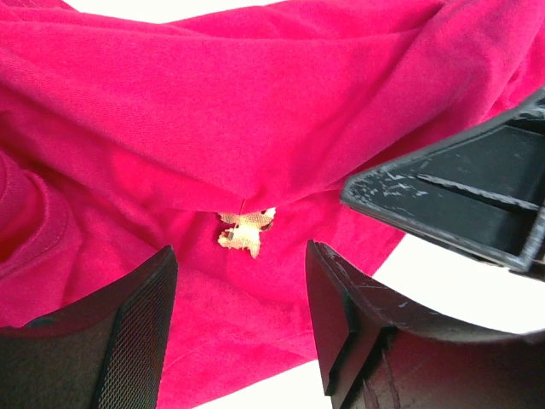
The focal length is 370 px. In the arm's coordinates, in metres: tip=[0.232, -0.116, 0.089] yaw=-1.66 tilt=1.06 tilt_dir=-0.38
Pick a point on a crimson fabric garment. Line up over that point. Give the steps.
Crimson fabric garment: pixel (82, 129)
Going straight down, the gripper lands at: (195, 251)
Error right in the picture ≈ -0.062 m
Error up in the picture ≈ 0.050 m
Picture right, in the arm's axes = (cos(yaw), sin(yaw)) = (cos(-1.66), sin(-1.66)) = (-0.089, -0.996)
Picture up, in the arm's axes = (-sin(yaw), cos(yaw)) = (0.996, -0.089)
Move = error right · picture right + error up · picture up = -0.062 · (-0.089, -0.996) + 0.050 · (0.996, -0.089) = (0.055, 0.057) m
Target = tip + move = (0.232, -0.116) + (0.055, 0.057) = (0.287, -0.059) m
Distance to move = √(0.055² + 0.057²) = 0.079 m
Already lined up (within 0.02 m)? 0.079 ≥ 0.02, so no
